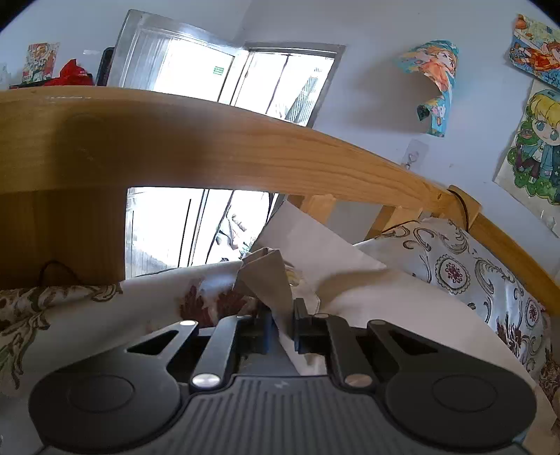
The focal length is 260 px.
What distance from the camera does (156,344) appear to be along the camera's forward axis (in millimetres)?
78

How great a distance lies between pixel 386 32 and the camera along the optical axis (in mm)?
641

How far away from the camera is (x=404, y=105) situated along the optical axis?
0.659 meters

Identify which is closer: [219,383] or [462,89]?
[219,383]

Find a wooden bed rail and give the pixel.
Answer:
(210, 147)

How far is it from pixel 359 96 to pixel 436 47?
351mm

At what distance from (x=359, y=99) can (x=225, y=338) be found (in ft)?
3.030

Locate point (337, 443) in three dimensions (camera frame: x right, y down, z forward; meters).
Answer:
(0.011, 0.039, 0.039)

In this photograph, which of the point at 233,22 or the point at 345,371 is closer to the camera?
the point at 345,371

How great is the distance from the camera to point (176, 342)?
7.5 cm

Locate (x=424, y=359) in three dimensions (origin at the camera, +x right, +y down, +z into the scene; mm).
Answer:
(42, 34, 63)

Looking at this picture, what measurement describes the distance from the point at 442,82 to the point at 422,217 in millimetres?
373

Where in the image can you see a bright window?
(244, 77)

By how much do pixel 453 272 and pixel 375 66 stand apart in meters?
0.769

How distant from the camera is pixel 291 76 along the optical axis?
3.425 ft

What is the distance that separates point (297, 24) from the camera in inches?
37.80

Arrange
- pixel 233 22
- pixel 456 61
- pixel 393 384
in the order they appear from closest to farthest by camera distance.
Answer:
1. pixel 393 384
2. pixel 456 61
3. pixel 233 22

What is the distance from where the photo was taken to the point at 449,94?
477 millimetres

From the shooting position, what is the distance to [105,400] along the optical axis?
0.043 meters

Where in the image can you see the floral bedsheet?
(105, 314)
